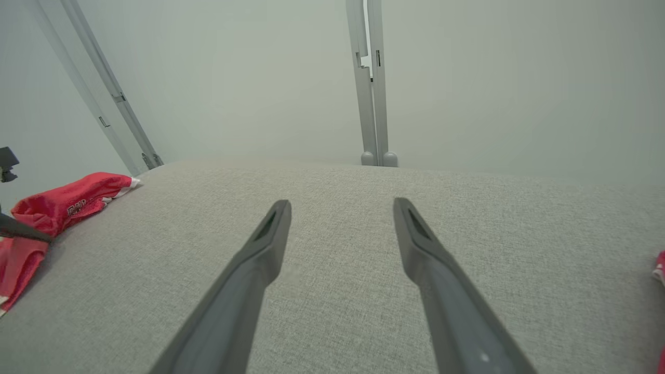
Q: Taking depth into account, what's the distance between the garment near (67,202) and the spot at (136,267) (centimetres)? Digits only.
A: 25.3
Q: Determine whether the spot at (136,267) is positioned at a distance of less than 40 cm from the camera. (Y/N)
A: Y
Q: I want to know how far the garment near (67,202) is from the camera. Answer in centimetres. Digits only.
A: 40.6
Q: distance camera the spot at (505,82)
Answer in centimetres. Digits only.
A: 53.9
